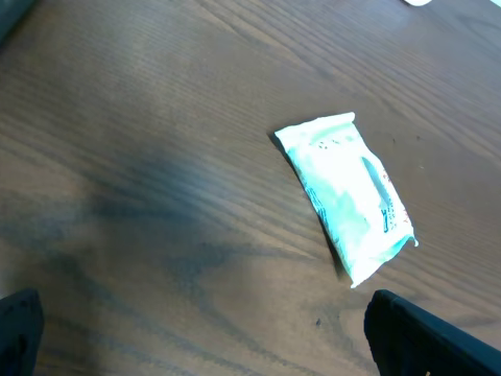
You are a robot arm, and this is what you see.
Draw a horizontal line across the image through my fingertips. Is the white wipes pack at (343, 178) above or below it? The white wipes pack at (343, 178) appears above the fingertips in the image.
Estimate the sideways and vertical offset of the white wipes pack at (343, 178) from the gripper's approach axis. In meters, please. Go 0.104 m to the right and 0.029 m down.
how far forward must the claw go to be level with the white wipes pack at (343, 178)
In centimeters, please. That'd be 15.4 cm.
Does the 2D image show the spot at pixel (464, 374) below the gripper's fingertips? Yes.
